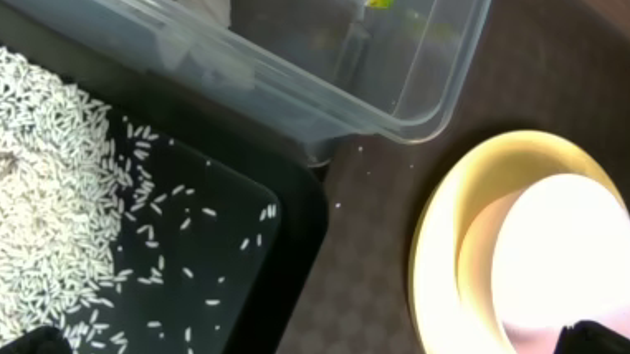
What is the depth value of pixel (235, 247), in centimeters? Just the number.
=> 28.0
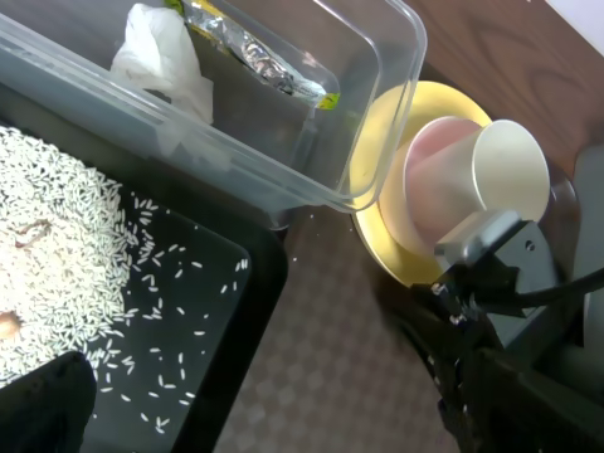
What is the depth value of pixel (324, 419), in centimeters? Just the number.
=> 30.2
